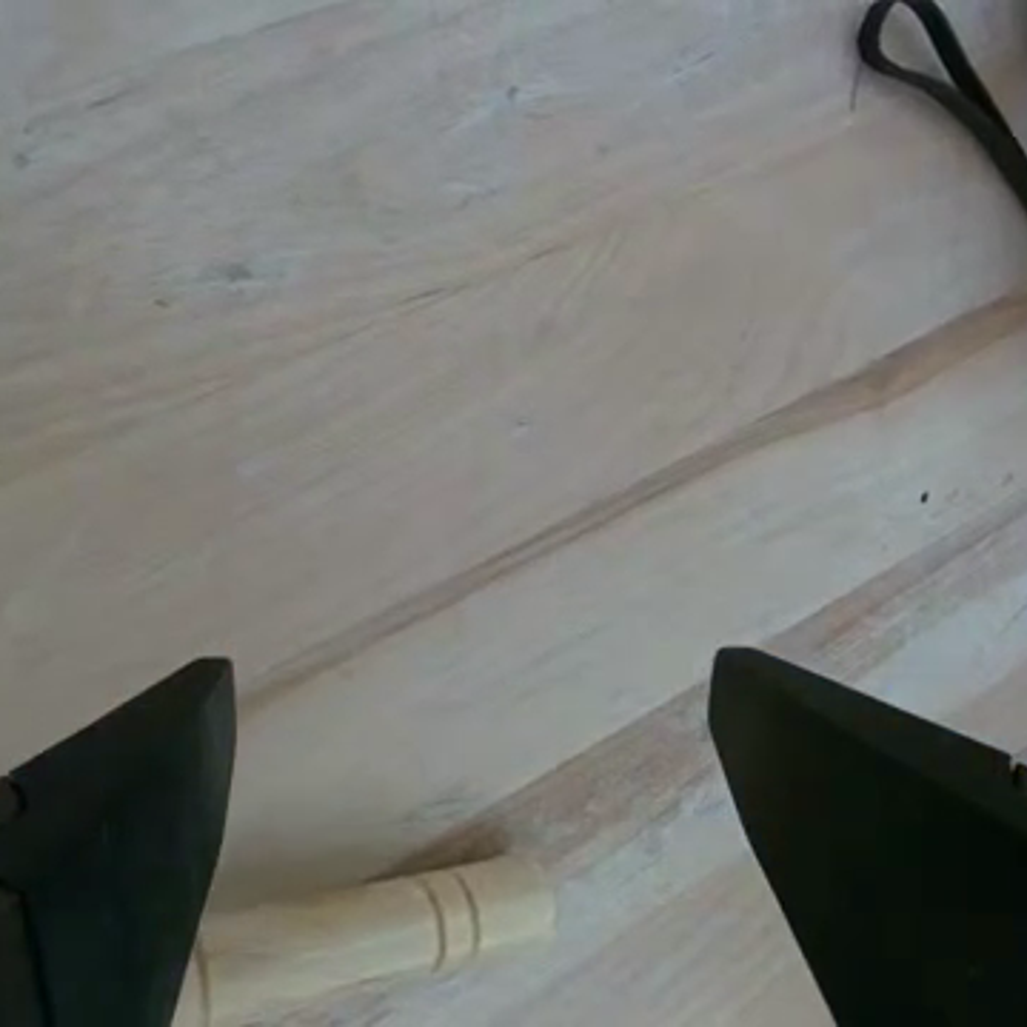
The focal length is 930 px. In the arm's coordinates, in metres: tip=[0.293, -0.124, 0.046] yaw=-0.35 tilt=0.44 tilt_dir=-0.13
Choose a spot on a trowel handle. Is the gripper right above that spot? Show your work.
Trowel handle: at (375, 922)
Going straight down, the gripper lands at: (312, 565)
Offset right in the image: about 0.004 m
Offset up in the image: about -0.059 m
Image right, in the arm's axes = (cos(yaw), sin(yaw)) = (cos(-0.35), sin(-0.35)) = (0.939, -0.343)
Image up, in the arm's axes = (-sin(yaw), cos(yaw)) = (0.343, 0.939)
Move = offset right * image right + offset up * image up = 0.004 * (0.939, -0.343) + (-0.059) * (0.343, 0.939) = (-0.016, -0.057) m
New position = tip + move = (0.293, -0.124) + (-0.016, -0.057) = (0.277, -0.181) m
Length of the move = sqrt((-0.016)^2 + (-0.057)^2) = 0.059 m
Lined up (within 0.02 m)? 0.059 >= 0.02, so no
